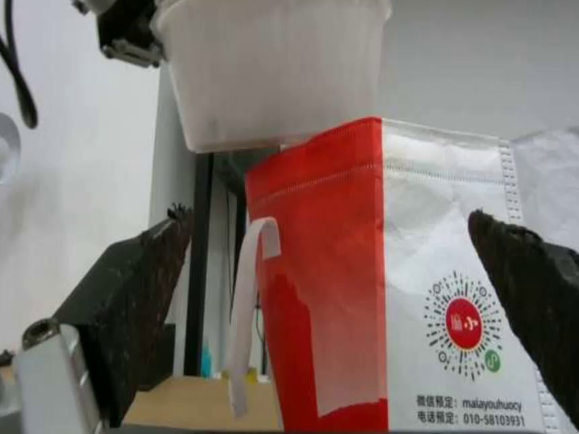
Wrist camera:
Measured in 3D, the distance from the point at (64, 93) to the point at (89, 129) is 11.6 centimeters.
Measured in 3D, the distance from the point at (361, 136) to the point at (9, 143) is 93.9 centimeters.
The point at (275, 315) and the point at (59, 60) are 104.2 centimeters apart.
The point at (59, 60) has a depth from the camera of 95.0 centimeters.
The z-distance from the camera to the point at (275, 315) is 23.0 centimeters.
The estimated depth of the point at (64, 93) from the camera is 93.9 centimeters.
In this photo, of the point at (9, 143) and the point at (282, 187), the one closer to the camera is the point at (282, 187).
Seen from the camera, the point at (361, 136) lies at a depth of 20.5 centimeters.
